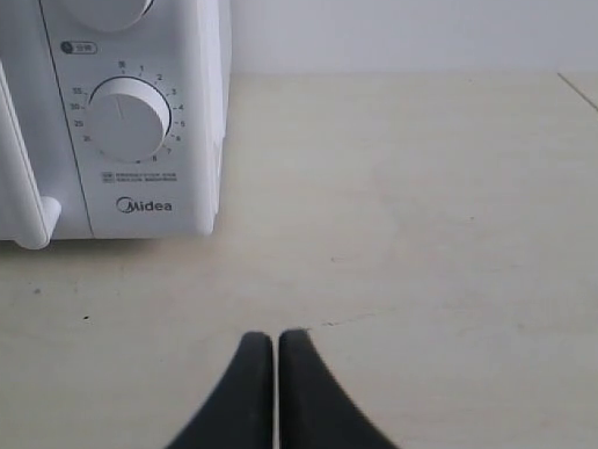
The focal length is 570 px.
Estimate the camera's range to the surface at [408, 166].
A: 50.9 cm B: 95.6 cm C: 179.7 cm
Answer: A: 50.9 cm
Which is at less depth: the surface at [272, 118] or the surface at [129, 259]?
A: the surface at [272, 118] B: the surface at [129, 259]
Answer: B: the surface at [129, 259]
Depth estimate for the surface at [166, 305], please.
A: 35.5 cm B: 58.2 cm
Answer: A: 35.5 cm
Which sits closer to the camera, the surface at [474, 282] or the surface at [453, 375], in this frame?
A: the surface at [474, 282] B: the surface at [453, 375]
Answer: B: the surface at [453, 375]
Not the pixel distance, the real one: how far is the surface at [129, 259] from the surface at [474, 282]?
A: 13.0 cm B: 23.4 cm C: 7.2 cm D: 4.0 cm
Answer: B: 23.4 cm
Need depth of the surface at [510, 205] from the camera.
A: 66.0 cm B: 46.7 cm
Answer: B: 46.7 cm
